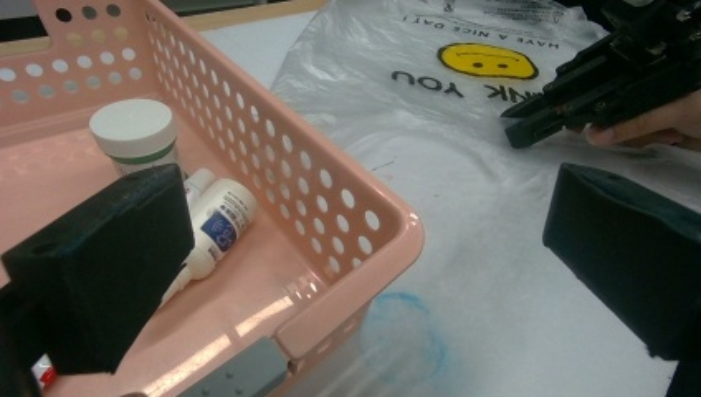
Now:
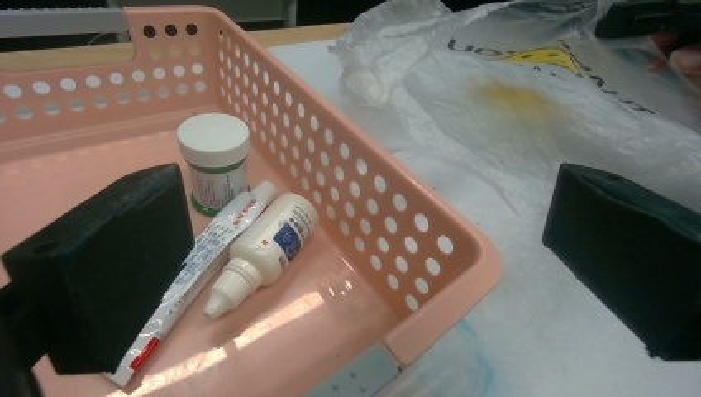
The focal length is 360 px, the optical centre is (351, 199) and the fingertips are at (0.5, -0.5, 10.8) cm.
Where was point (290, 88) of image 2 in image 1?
[214, 66]
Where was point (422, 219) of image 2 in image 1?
[348, 194]
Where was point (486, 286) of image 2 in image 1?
[407, 260]
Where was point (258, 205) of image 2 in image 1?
[192, 194]
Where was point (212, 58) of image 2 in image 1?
[143, 41]
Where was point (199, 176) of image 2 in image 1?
[122, 168]
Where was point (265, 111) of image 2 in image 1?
[198, 94]
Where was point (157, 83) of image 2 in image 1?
[84, 72]
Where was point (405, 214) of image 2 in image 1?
[333, 190]
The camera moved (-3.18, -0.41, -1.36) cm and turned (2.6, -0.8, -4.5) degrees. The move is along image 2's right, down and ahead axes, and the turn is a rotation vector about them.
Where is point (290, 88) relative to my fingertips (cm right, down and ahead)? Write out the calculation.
Match in image 1: (214, 66)
Lens distortion: small
With the camera's turn undone = (214, 66) rotated by (-2.6, 0.8, 4.5) degrees = (232, 75)
Shift in x = 232 - 290 = -58 px
Pixels from centre = 232 - 351 = -119 px
Depth = (focal length * move right - pixels from centre * move ahead) / shift = (360 * (-3.18) - (-119) * (-1.36)) / (-58) = (-1144.8 - 161.84) / (-58) = -1306.64 / (-58) = 22.5 cm
Right of the camera = (x - centre x) * depth / focal length = (290 - 351) * 22.5 / 360 = -3.8 cm
Down from the camera = (y - centre y) * depth / focal length = (88 - 199) * 22.5 / 360 = -6.9 cm
Offset = (right, down, depth) - fingertips = (-3.8, -6.9, 22.5) - (0.5, -0.5, 10.8) = (-4.3, -6.4, 11.7) cm
Between the fingers? no
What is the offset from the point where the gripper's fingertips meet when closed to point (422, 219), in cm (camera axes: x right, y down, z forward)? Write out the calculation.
Match in image 1: (348, 194)
Lens distortion: small
With the camera's turn undone = (348, 194) rotated by (-2.6, 0.8, 4.5) degrees = (353, 210)
Shift in x = 353 - 422 = -69 px
Pixels from centre = 353 - 351 = 2 px
Depth = (focal length * move right - pixels from centre * move ahead) / shift = (360 * (-3.18) - 2 * (-1.36)) / (-69) = (-1144.8 - (-2.72)) / (-69) = -1142.08 / (-69) = 16.6 cm
Right of the camera = (x - centre x) * depth / focal length = (422 - 351) * 16.6 / 360 = 3.3 cm
Down from the camera = (y - centre y) * depth / focal length = (219 - 199) * 16.6 / 360 = 0.9 cm
Offset = (right, down, depth) - fingertips = (3.3, 0.9, 16.6) - (0.5, -0.5, 10.8) = (2.8, 1.4, 5.8) cm
Between the fingers? no
